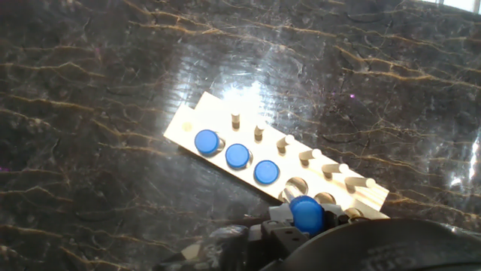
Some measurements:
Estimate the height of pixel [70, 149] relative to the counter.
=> 0.000 metres
